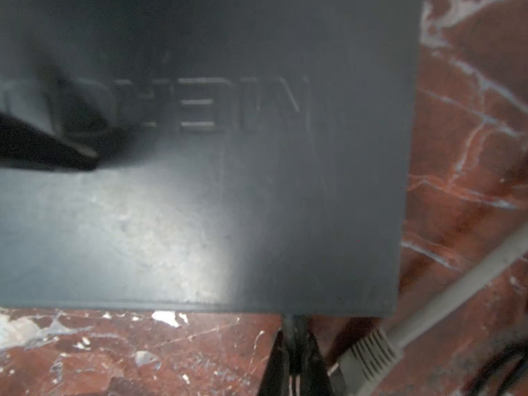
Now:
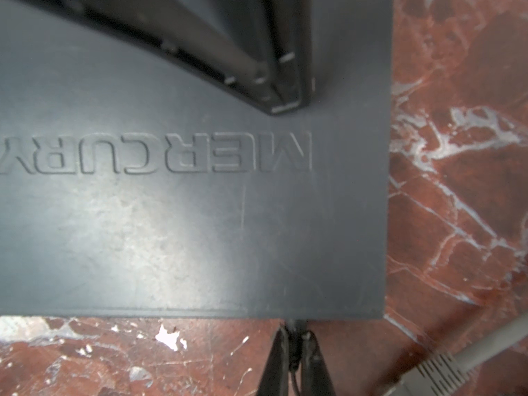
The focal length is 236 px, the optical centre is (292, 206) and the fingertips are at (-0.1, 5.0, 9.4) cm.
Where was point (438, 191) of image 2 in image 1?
[456, 72]
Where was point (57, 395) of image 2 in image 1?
[68, 393]
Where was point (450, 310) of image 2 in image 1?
[486, 223]
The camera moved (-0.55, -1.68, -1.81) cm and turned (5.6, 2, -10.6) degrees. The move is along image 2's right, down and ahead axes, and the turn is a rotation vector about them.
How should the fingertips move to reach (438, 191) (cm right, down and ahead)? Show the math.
Match in image 1: (456, 72)
Lens distortion: small
Without the rotation = (456, 72) rotated by (-5.6, -2, 10.6) degrees = (456, 133)
Shift in y = 133 - 191 = -58 px
Pixels from centre = 133 - 206 = -73 px
Depth = (focal length × move down - pixels from centre × move ahead) / shift = (236 × (-1.68) - (-73) × (-1.81)) / (-58) = (-396.48 - 132.13) / (-58) = -528.61 / (-58) = 9.1 cm
Right of the camera = (x - centre x) × depth / focal length = (438 - 292) × 9.1 / 236 = 5.6 cm
Down from the camera = (y - centre y) × depth / focal length = (191 - 206) × 9.1 / 236 = -0.6 cm
From the fingertips = (right, down, depth) - fingertips = (5.6, -0.6, 9.1) - (-0.1, 5.0, 9.4) = (5.7, -5.6, -0.3) cm
Would the fingertips close on that exact spot? no
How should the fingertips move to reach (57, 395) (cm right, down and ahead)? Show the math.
Match in image 1: (68, 393)
Lens distortion: small
Without the rotation = (68, 393) rotated by (-5.6, -2, 10.6) degrees = (-5, 390)
Shift in x = -5 - 57 = -62 px
Pixels from centre = -5 - 292 = -297 px
Depth = (focal length × move right - pixels from centre × move ahead) / shift = (236 × (-0.55) - (-297) × (-1.81)) / (-62) = (-129.8 - 537.57) / (-62) = -667.37 / (-62) = 10.8 cm
Right of the camera ≈ -10.8 cm
Down from the camera ≈ 8.1 cm
From the fingertips = (right, down, depth) - fingertips = (-10.8, 8.1, 10.8) - (-0.1, 5.0, 9.4) = (-10.7, 3.1, 1.4) cm
Would the fingertips close on that exact spot? no
